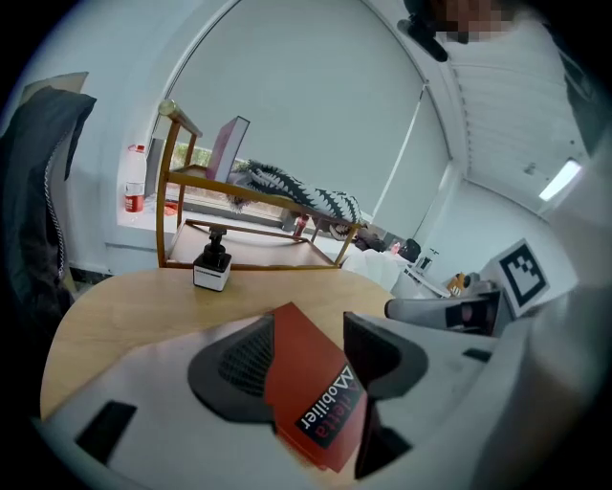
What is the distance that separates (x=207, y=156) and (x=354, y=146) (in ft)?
3.159

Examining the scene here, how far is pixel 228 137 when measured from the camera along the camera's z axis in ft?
0.790

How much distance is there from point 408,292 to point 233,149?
1.492 meters

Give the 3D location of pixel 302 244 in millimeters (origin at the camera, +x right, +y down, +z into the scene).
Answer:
(-38, 8, 807)

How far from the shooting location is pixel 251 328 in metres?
0.082

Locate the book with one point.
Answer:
[320, 411]

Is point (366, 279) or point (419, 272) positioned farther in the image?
point (419, 272)

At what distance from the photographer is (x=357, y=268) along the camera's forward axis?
3.226ft

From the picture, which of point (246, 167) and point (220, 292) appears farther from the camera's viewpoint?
point (246, 167)

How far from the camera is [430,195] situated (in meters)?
2.055

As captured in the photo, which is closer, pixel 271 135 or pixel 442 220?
pixel 271 135

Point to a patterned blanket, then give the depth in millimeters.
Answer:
(296, 196), 371 millimeters

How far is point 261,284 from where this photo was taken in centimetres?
36.7

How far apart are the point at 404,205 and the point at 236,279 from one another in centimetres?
205.4

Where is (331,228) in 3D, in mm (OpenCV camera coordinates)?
(124, -84, 800)

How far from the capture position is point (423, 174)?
1588 millimetres

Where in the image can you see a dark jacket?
(37, 190)

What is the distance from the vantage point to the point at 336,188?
1029 millimetres

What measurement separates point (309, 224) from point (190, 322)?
1141 mm

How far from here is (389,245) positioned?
2.030 m
